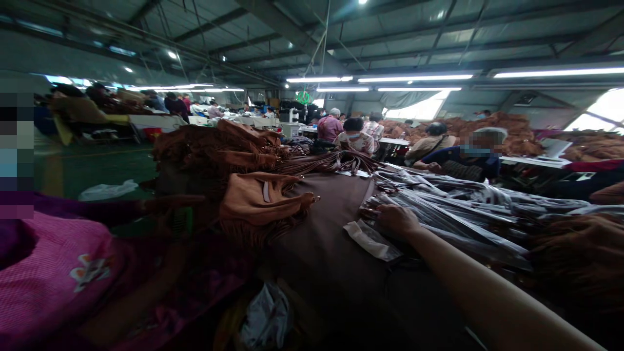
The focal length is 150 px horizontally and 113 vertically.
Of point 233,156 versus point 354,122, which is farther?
point 354,122

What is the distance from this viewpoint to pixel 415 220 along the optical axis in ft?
1.249

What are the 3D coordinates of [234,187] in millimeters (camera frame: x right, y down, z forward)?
(-248, 57, 482)

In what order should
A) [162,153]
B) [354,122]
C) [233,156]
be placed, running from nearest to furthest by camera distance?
1. [233,156]
2. [162,153]
3. [354,122]

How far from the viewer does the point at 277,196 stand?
1.767ft

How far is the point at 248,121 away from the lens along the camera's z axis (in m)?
5.008

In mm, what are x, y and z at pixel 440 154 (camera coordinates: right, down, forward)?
(1063, -218, 1271)

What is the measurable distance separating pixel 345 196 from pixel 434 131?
202.4 centimetres

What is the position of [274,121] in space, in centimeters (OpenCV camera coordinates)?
(-148.6, -268.9, 581.4)

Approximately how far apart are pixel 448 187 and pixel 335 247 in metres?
0.820

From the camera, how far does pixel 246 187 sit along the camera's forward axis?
0.508 m

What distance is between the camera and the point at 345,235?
16.90 inches

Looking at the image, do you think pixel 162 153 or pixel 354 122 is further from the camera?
pixel 354 122

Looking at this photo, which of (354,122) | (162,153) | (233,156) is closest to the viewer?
(233,156)

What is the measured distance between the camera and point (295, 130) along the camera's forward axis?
304.2 centimetres

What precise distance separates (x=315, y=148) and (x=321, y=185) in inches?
23.27

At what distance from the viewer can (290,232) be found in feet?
1.383

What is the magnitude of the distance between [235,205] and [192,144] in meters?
0.747

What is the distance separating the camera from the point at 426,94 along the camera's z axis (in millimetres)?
7140

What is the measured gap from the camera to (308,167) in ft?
2.850

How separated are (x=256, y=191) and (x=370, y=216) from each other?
39.8cm

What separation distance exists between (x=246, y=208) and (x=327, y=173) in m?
0.543
